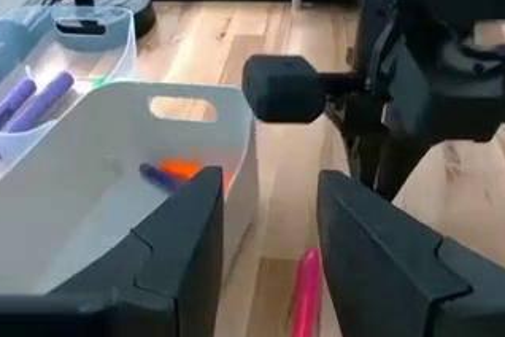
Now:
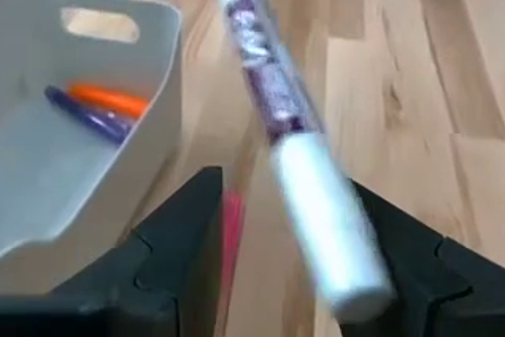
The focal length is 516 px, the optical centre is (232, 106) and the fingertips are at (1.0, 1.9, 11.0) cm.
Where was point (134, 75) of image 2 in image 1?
[216, 150]
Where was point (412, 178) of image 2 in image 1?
[476, 225]
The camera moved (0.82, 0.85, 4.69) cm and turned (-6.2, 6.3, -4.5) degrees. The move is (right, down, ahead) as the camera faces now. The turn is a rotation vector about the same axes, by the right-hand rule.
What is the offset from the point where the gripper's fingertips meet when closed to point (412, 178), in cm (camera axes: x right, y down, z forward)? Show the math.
In image 1: (476, 225)
Lens distortion: small, but the shift is too small to rely on once the turn is undone
Estimated depth ≈ 33.5 cm
Right of the camera = (x - centre x) · depth / focal length = (412 - 232) · 33.5 / 516 = 11.7 cm
Down from the camera = (y - centre y) · depth / focal length = (178 - 106) · 33.5 / 516 = 4.7 cm
Offset = (right, down, depth) - fingertips = (11.7, 4.7, 33.5) - (1.0, 1.9, 11.0) = (10.7, 2.8, 22.5) cm
Between the fingers? no
